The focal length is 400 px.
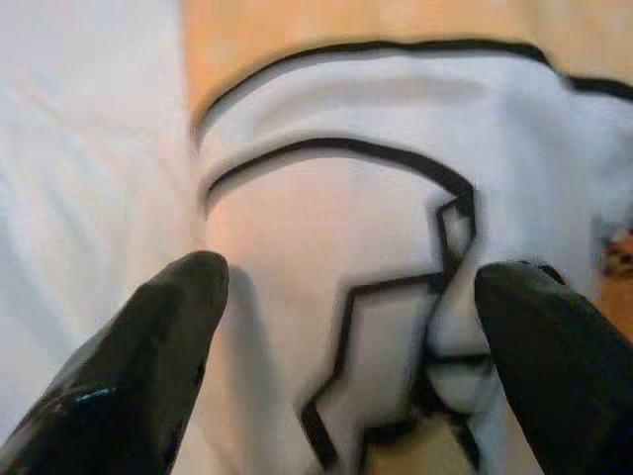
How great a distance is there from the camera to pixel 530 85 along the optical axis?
10.8cm

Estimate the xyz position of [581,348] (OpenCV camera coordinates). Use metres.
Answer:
(0.042, 0.018, 0.064)

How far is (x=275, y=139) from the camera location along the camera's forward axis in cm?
10.5

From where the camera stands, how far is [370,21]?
111 mm

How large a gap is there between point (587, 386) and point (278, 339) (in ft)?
0.210

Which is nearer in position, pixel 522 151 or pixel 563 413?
pixel 563 413

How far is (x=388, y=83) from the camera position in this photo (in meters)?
0.104

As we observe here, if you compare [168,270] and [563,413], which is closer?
[563,413]

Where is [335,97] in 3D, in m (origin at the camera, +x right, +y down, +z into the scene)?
(0.004, -0.036, 0.103)

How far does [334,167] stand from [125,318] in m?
0.059

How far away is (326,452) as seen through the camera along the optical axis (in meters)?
0.096

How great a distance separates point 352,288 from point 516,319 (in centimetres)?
3.6

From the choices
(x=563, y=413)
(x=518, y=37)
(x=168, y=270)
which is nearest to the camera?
(x=563, y=413)

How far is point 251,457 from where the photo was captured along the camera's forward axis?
0.098m

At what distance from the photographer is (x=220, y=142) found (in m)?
0.108

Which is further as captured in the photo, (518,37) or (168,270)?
(518,37)

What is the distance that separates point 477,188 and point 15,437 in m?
0.102

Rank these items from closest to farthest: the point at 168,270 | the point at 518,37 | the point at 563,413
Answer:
the point at 563,413 → the point at 168,270 → the point at 518,37

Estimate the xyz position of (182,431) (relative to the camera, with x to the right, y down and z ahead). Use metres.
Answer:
(-0.026, 0.037, 0.077)

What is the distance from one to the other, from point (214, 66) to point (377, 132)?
54mm

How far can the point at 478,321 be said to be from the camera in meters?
0.099

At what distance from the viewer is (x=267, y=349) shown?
3.93 inches

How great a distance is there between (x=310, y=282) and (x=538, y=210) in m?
0.064
